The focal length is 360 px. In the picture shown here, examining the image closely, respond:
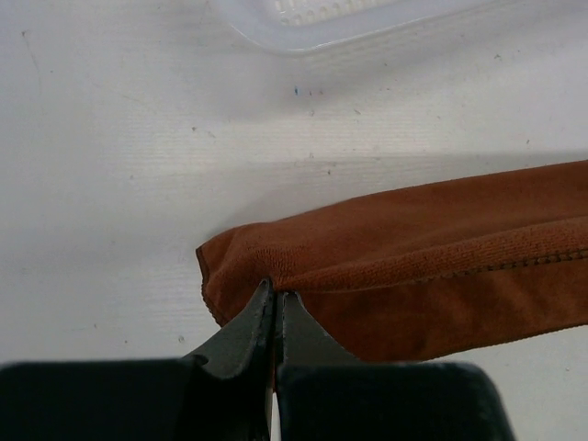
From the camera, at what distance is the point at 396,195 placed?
0.245 metres

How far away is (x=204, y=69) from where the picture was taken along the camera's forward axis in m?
0.249

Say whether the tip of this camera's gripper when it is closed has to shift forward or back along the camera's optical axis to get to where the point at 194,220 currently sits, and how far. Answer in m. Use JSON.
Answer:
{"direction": "forward", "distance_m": 0.110}

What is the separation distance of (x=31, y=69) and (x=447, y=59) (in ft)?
0.962

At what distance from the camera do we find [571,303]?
0.288 metres

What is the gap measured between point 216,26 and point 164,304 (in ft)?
0.660

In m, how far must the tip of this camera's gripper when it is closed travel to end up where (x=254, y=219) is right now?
0.120

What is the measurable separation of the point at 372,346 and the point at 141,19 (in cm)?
28.3

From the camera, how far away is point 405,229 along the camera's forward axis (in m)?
0.207

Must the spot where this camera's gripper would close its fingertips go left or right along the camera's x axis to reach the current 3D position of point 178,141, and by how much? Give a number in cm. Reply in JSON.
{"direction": "left", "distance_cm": 7.7}

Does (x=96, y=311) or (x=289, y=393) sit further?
(x=96, y=311)

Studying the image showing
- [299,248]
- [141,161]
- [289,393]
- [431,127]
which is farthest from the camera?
[431,127]

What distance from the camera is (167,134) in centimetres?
25.0

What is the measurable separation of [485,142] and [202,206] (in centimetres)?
22.2

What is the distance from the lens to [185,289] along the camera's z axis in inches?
10.30

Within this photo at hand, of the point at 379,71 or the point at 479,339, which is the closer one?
the point at 379,71

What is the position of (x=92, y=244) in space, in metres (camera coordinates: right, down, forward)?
(-0.147, 0.015, 0.251)

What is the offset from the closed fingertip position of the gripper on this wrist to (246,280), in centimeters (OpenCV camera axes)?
(-1.7, 0.2, 1.8)

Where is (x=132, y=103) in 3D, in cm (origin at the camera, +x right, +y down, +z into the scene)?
(-11.6, -8.3, 24.6)

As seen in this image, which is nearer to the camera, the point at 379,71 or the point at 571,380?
the point at 379,71

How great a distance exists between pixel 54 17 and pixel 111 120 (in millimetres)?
74

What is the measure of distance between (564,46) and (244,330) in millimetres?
333

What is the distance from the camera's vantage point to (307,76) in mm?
257

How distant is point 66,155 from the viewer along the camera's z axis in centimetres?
24.4

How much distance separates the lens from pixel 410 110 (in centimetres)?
26.8

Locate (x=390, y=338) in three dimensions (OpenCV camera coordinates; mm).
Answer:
(68, 86, 268)

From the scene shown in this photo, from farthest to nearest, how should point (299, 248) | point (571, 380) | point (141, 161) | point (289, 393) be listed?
1. point (571, 380)
2. point (141, 161)
3. point (299, 248)
4. point (289, 393)
